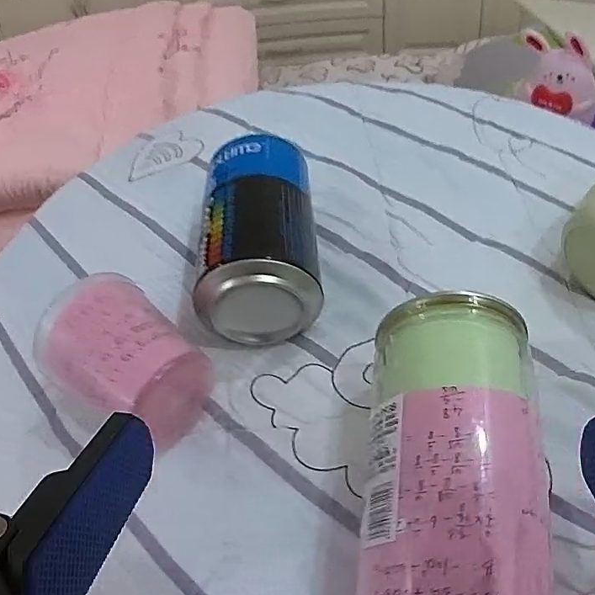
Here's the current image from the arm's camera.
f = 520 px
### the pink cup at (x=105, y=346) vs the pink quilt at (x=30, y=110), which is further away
The pink quilt.

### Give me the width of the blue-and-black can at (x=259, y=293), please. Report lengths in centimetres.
5.9 centimetres.

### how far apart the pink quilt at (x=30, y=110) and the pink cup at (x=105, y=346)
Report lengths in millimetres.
909 millimetres.

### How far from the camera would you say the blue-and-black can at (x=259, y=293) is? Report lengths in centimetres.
23.7 centimetres.

